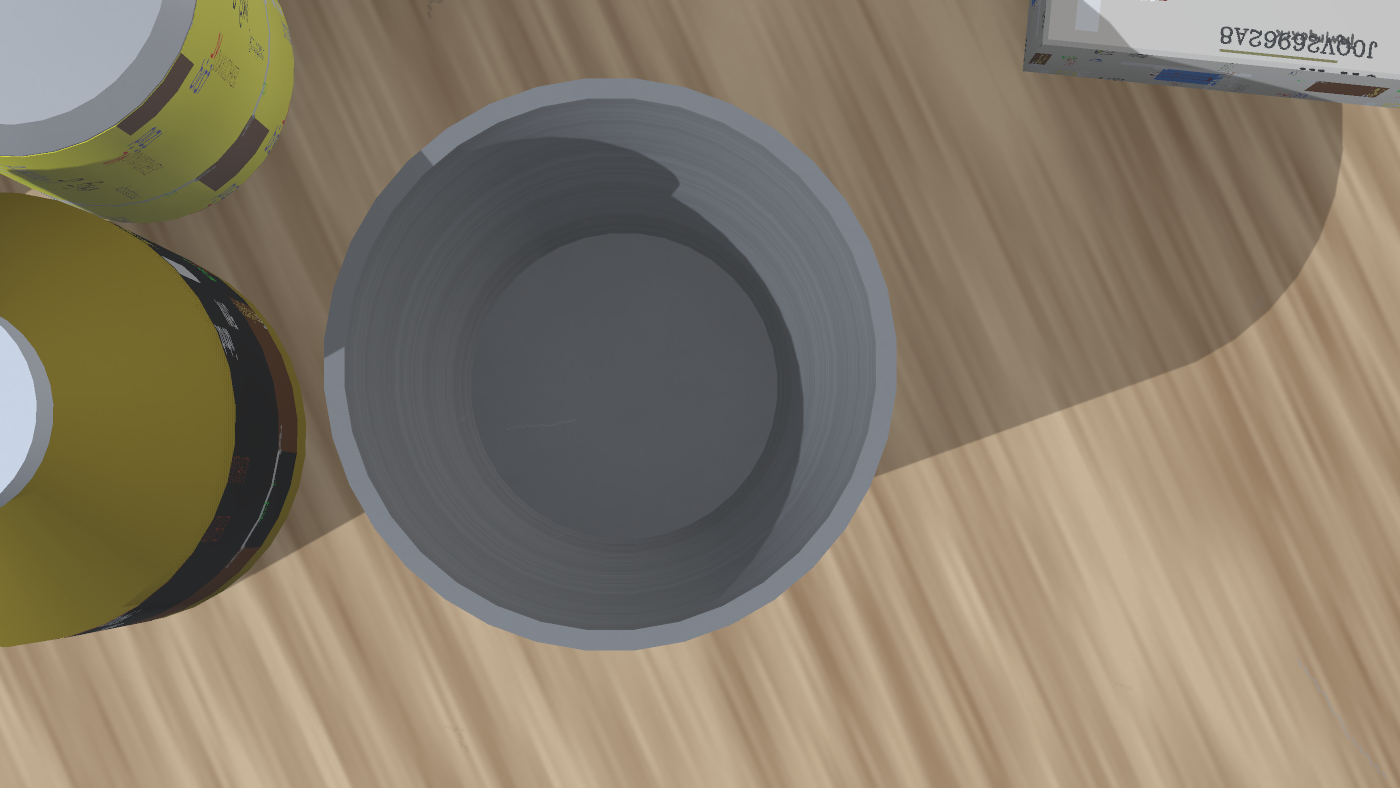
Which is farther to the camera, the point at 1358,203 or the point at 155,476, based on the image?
the point at 1358,203

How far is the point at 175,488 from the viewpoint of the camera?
54.6 centimetres

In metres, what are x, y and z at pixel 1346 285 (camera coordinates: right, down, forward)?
(0.112, -0.019, 0.671)

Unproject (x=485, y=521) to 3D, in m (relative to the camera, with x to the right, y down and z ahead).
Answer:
(-0.035, 0.021, 0.624)

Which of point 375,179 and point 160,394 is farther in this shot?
point 375,179

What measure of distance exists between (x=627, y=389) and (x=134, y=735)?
104 millimetres

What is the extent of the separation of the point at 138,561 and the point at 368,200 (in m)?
0.139

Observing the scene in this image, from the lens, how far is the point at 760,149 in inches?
22.46

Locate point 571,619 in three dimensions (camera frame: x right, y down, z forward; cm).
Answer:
(-1.9, 3.3, 57.2)

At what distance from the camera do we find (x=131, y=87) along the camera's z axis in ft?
1.771

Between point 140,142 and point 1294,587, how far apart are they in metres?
0.223

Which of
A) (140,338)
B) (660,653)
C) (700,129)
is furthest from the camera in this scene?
(660,653)

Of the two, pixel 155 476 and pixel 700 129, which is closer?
pixel 155 476

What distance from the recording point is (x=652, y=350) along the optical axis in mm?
667

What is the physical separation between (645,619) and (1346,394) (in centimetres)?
15.8

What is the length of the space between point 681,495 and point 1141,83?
107mm

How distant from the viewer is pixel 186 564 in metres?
0.572

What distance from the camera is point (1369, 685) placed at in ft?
2.195

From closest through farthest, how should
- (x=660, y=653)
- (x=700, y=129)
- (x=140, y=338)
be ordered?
(x=140, y=338)
(x=700, y=129)
(x=660, y=653)

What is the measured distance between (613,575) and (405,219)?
0.077 m

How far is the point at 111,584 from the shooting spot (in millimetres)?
546

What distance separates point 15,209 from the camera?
0.549 m

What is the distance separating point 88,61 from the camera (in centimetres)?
53.8
